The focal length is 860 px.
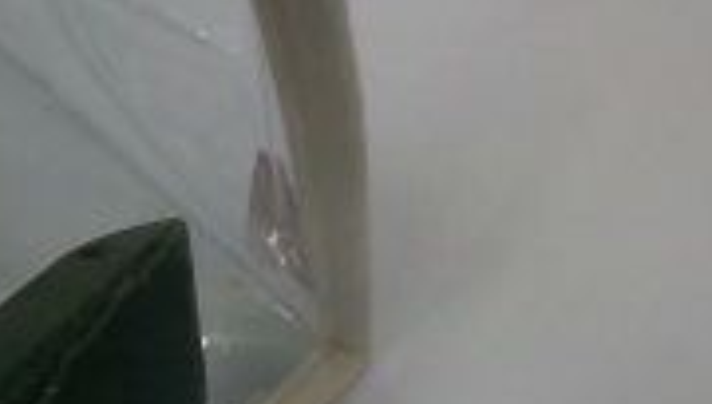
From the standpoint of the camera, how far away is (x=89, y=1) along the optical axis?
235 millimetres

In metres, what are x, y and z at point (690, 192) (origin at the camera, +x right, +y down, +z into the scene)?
(0.098, -0.003, 0.240)

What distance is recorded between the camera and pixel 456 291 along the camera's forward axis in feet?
0.685

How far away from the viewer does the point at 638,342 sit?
0.689 feet

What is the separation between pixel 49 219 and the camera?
197 millimetres

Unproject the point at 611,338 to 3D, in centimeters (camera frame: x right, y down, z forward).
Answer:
(6.4, 3.4, 20.9)

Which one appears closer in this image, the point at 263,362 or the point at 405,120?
the point at 263,362

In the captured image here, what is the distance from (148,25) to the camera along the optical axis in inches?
9.25

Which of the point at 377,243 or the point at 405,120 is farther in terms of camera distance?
the point at 405,120

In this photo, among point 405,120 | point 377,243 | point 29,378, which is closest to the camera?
point 29,378

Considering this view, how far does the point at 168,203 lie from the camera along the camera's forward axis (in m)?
0.208

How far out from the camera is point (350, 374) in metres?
0.189

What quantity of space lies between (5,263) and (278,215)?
0.193ft

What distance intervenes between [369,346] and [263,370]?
24mm

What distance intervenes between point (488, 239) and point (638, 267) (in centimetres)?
4.3

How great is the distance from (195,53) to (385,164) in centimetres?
5.8

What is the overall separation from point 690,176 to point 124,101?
0.158 m

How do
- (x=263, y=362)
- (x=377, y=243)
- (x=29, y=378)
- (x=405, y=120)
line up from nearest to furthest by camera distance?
(x=29, y=378)
(x=263, y=362)
(x=377, y=243)
(x=405, y=120)

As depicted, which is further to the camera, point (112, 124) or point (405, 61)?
point (405, 61)

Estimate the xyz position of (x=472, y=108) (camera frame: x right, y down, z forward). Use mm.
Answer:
(34, -26, 241)

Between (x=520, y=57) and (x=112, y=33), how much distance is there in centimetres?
11.4

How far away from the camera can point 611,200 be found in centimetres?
23.3

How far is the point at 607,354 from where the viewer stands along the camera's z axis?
20.6cm
